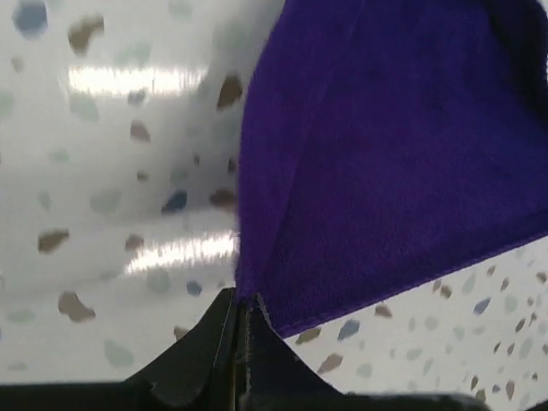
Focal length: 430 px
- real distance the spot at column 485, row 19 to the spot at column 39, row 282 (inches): 12.4
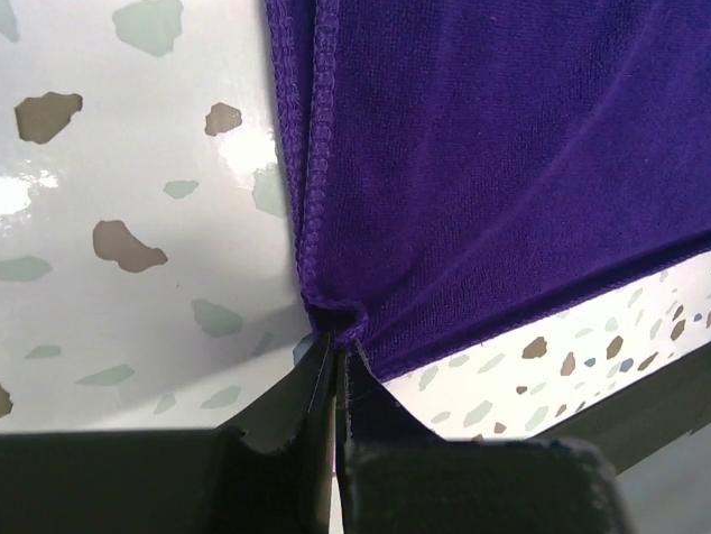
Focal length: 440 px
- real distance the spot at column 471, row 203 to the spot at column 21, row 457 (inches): 6.0
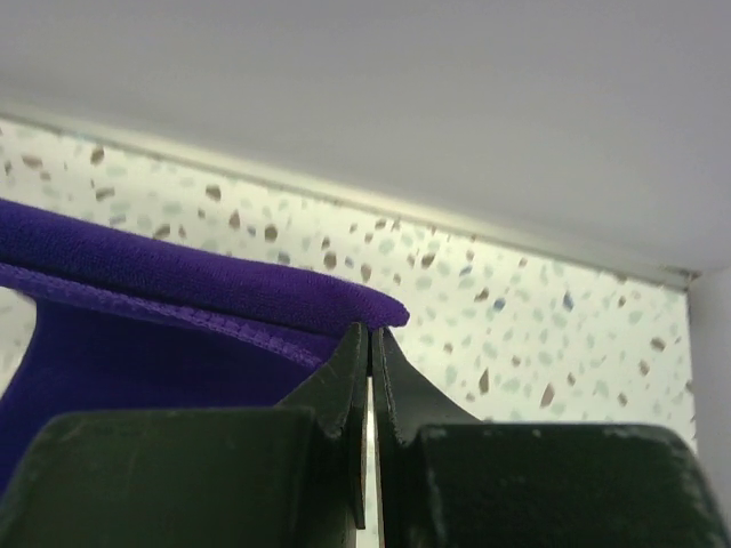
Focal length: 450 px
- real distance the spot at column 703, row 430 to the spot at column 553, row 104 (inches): 16.6
